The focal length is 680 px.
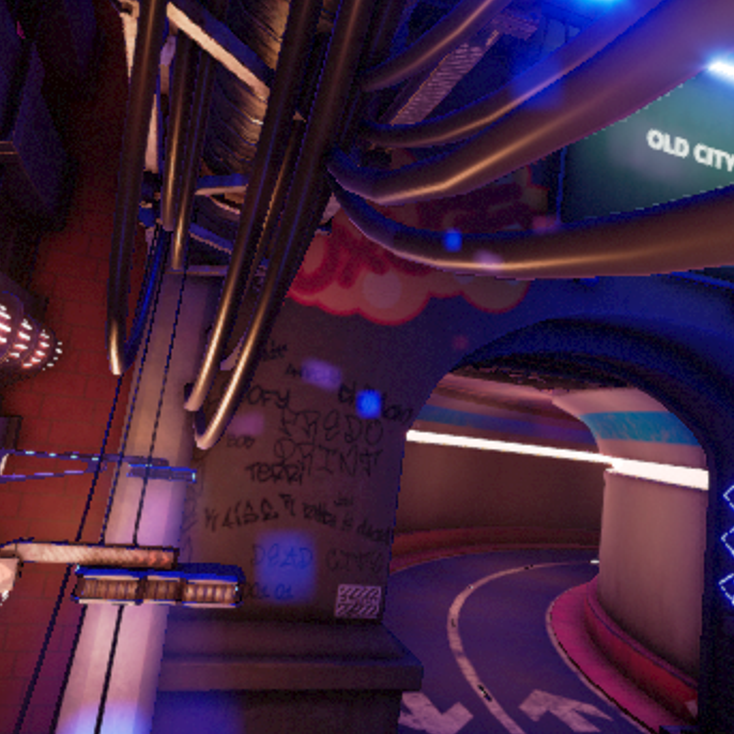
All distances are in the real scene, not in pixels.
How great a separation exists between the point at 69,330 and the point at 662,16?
15479 millimetres

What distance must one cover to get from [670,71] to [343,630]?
14293 millimetres

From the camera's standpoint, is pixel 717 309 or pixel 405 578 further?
pixel 405 578

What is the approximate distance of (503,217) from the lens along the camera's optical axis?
15.6m

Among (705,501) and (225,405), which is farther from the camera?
(705,501)

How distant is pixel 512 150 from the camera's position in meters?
1.52

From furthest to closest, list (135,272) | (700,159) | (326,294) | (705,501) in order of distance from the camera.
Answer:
(705,501) → (700,159) → (135,272) → (326,294)

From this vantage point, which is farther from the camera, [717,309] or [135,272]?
[717,309]

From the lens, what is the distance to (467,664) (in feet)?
89.8

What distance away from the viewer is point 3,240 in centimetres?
1372

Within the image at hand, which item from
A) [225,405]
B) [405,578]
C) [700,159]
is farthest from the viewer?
[405,578]

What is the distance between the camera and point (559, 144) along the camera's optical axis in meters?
1.40

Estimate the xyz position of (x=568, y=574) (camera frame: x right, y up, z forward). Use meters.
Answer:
(14.28, -14.35, 48.58)

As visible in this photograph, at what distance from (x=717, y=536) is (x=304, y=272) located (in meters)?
17.2

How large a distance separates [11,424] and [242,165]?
966cm

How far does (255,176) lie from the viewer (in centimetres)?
465

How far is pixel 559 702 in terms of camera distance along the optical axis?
2437 centimetres

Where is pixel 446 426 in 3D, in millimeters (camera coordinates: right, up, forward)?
(6186, -4329, 52412)

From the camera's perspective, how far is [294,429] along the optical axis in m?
14.1

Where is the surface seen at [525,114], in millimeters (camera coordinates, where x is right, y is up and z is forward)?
(343, 548, 1413)

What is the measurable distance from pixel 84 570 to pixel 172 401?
894cm

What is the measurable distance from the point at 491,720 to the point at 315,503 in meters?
12.6

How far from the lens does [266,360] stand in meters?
14.0
